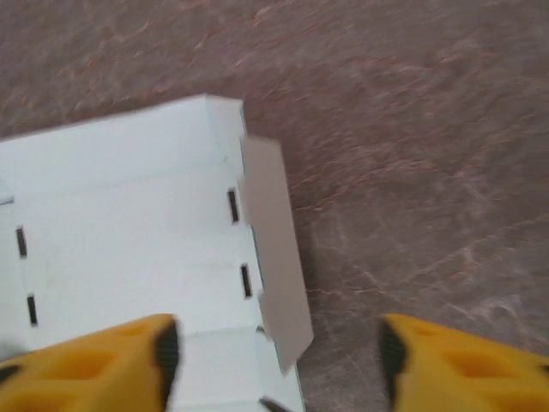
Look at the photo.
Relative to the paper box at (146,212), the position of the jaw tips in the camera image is lower.
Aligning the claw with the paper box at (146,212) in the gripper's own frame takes 8.3 centimeters left and 2.4 centimeters down.
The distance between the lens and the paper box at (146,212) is 20.9 centimeters.
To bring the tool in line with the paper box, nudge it left.
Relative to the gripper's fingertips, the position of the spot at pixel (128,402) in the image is lower.
